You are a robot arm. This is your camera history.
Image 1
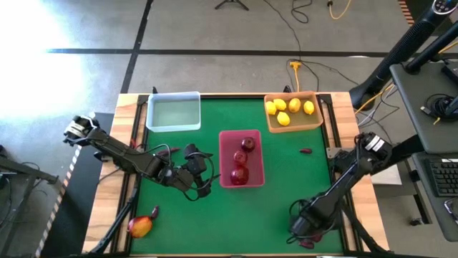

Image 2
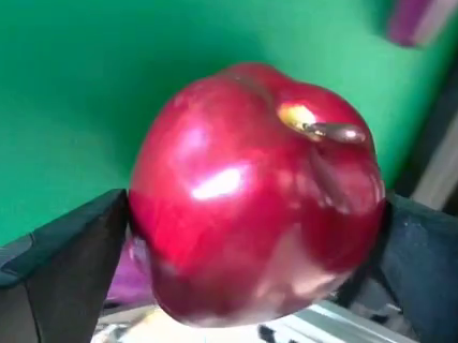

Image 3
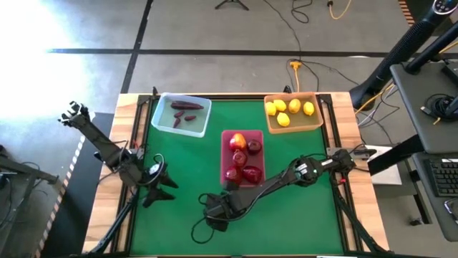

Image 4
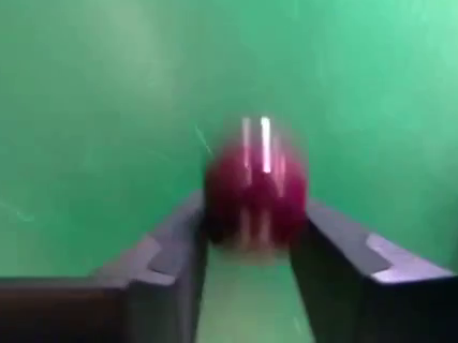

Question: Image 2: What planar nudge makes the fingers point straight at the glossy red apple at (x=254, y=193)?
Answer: left: 0.4 centimeters, up: 2.0 centimeters

